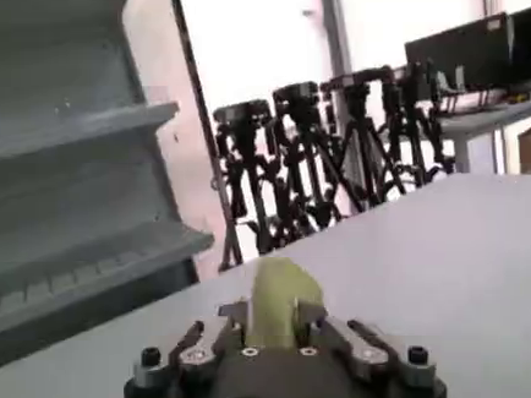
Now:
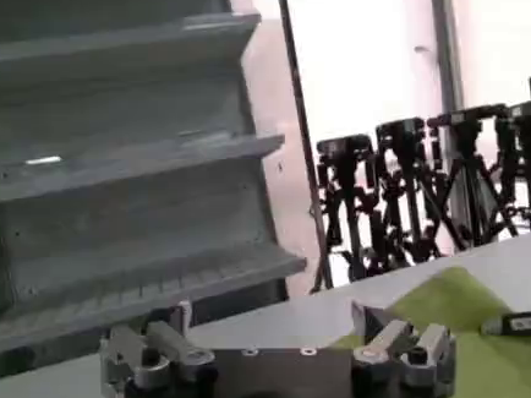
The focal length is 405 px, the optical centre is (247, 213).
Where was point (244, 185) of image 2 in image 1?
[138, 160]
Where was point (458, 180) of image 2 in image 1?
[351, 142]
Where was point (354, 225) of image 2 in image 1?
[258, 195]
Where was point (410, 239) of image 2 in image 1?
[312, 203]
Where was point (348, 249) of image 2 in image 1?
[253, 219]
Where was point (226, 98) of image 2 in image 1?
[109, 63]
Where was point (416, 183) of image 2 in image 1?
[314, 147]
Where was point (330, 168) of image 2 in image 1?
[229, 137]
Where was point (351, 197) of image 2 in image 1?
[253, 166]
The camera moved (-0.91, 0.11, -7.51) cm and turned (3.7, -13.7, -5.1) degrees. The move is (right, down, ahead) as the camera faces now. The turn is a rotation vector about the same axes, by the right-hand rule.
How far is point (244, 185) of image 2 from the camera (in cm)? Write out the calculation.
In image 1: (138, 160)
Lens distortion: small
With the camera's turn undone = (138, 160) rotated by (-3.7, 13.7, 5.1) degrees = (241, 183)
Disparity in x = 241 - 244 = -3 px, too small to triangulate
Depth by eye ≈ 148.4 cm
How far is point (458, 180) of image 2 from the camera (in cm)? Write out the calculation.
In image 1: (351, 142)
Lens distortion: small
With the camera's turn undone = (351, 142) rotated by (-3.7, 13.7, 5.1) degrees = (467, 178)
Disparity in x = 467 - 458 = 9 px, too small to triangulate
Depth by eye ≈ 167.3 cm
